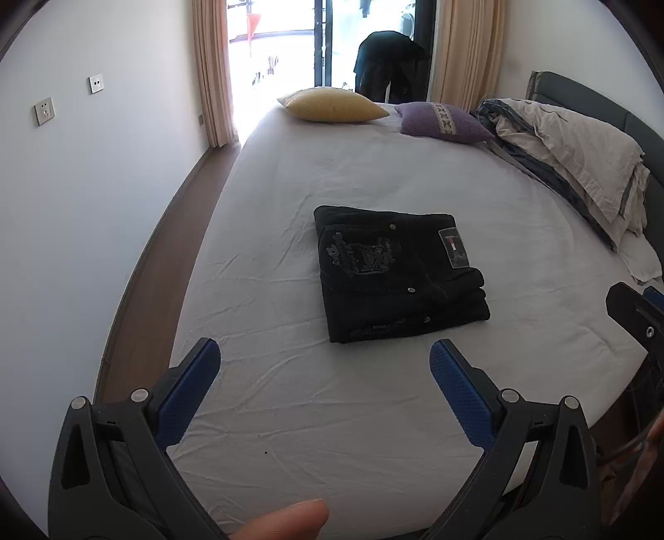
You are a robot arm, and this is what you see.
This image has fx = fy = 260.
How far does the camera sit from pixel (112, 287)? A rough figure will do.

About 0.85 m.

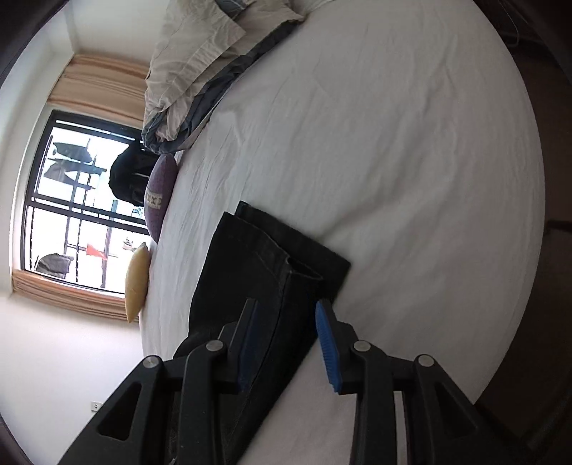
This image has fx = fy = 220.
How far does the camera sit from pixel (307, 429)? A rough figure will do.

About 0.14 m.

